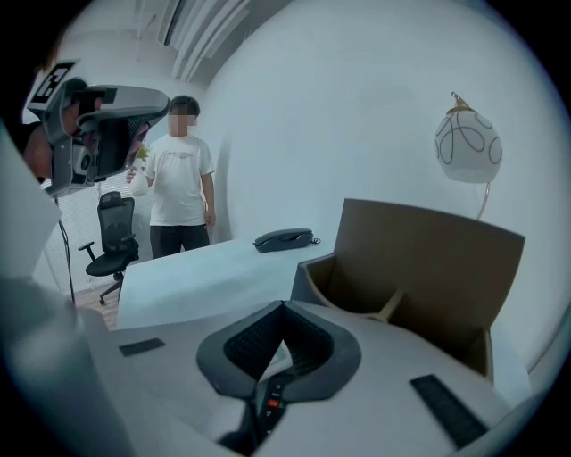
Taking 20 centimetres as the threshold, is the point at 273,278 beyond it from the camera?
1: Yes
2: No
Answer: 1: Yes
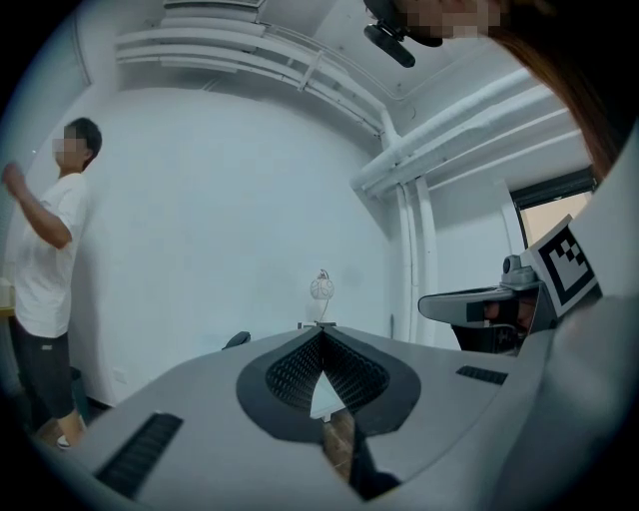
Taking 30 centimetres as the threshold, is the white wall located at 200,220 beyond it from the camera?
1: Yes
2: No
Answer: 1: Yes
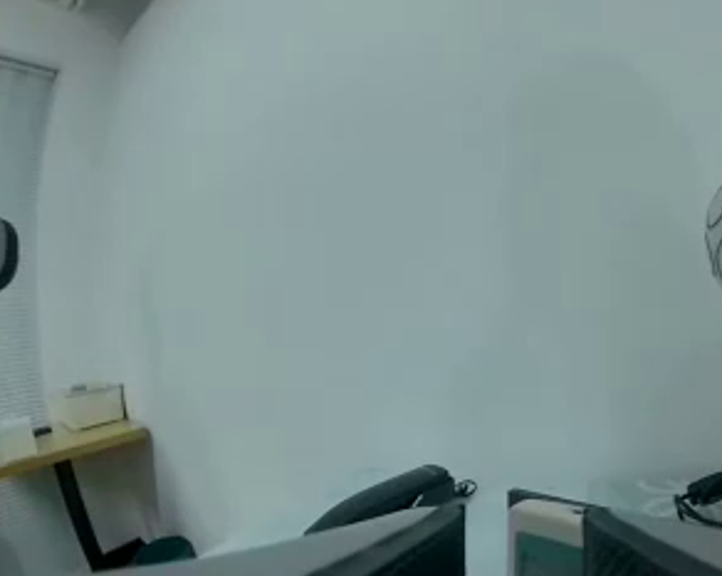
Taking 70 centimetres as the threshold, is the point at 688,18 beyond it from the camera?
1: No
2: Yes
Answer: 1: No
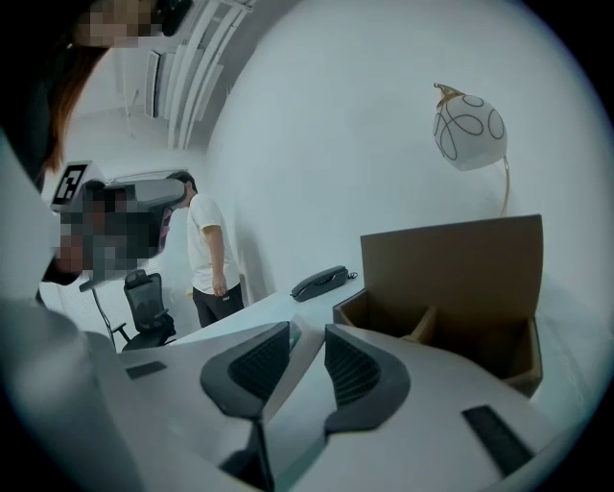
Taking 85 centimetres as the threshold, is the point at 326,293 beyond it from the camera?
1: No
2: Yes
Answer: 1: No
